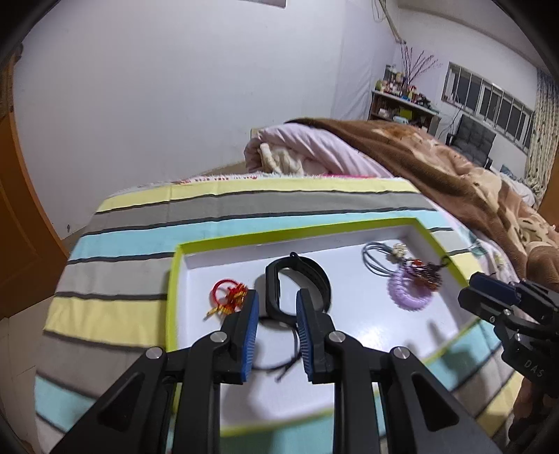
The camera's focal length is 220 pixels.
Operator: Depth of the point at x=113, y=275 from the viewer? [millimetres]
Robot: 177
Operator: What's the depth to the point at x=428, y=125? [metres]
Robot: 1.503
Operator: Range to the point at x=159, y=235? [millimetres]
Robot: 225
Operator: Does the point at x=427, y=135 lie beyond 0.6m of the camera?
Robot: yes
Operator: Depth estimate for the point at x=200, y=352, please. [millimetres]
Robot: 67
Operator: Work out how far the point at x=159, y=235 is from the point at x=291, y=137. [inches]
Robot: 17.9
